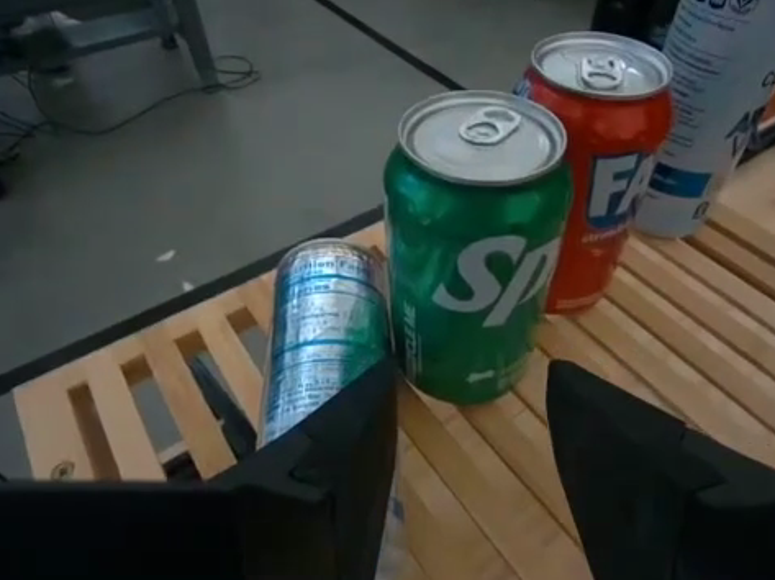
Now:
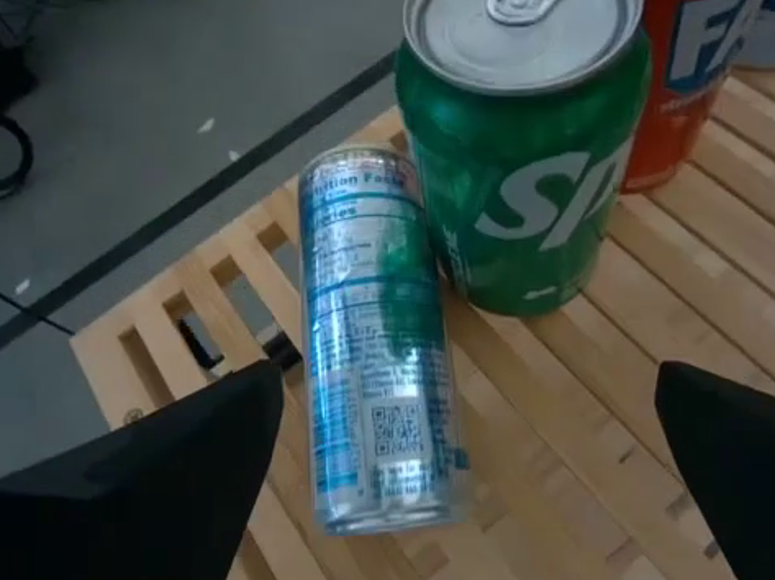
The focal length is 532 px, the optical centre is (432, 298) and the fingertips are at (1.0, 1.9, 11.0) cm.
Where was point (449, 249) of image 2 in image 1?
[406, 327]
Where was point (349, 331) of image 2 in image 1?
[310, 381]
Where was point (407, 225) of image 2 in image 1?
[371, 307]
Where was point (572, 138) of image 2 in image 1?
[514, 225]
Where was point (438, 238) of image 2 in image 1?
[397, 318]
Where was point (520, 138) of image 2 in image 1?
[475, 219]
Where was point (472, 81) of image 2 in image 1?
[444, 172]
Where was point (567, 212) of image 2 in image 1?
[508, 290]
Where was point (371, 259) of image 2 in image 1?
[337, 326]
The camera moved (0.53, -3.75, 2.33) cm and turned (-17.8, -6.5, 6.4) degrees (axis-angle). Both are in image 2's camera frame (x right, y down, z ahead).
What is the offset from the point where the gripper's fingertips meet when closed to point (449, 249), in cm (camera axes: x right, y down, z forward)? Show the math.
In image 1: (406, 327)
Lens distortion: small
With the camera's turn undone = (406, 327) rotated by (17.8, 6.5, -6.4) degrees = (461, 158)
Parallax in y = 158 - 249 = -91 px
Pixels from centre = 158 - 298 = -140 px
Depth = (focal length × move down - pixels from centre × move ahead) / parallax = (532 × (-3.75) - (-140) × 2.33) / (-91) = (-1995 - (-326.2)) / (-91) = -1668.8 / (-91) = 18.3 cm
Right of the camera = (x - centre x) × depth / focal length = (449 - 432) × 18.3 / 532 = 0.6 cm
Down from the camera = (y - centre y) × depth / focal length = (249 - 298) × 18.3 / 532 = -1.7 cm
Offset = (right, down, depth) - fingertips = (0.6, -1.7, 18.3) - (1.0, 1.9, 11.0) = (-0.4, -3.6, 7.3) cm
Is that point where the fingertips would close? no
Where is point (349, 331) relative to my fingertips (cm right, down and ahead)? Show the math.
In image 1: (310, 381)
Lens distortion: small
With the camera's turn undone = (310, 381) rotated by (17.8, 6.5, -6.4) degrees = (373, 224)
Parallax in y = 224 - 331 = -107 px
Pixels from centre = 224 - 298 = -74 px
Depth = (focal length × move down - pixels from centre × move ahead) / parallax = (532 × (-3.75) - (-74) × 2.33) / (-107) = (-1995 - (-172.42)) / (-107) = -1822.58 / (-107) = 17.0 cm
Right of the camera = (x - centre x) × depth / focal length = (349 - 432) × 17.0 / 532 = -2.7 cm
Down from the camera = (y - centre y) × depth / focal length = (331 - 298) × 17.0 / 532 = 1.1 cm
Offset = (right, down, depth) - fingertips = (-2.7, 1.1, 17.0) - (1.0, 1.9, 11.0) = (-3.7, -0.8, 6.0) cm
Is that point where the fingertips would close? no
